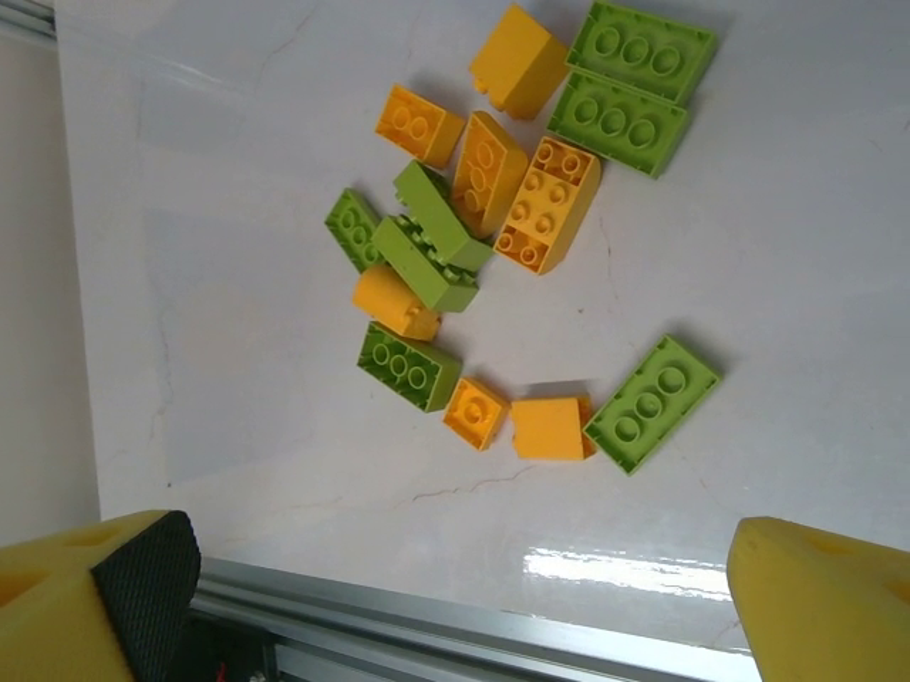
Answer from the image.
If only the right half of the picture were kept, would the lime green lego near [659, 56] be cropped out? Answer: no
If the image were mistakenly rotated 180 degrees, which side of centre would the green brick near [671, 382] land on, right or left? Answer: left
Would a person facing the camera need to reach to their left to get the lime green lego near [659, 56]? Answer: yes
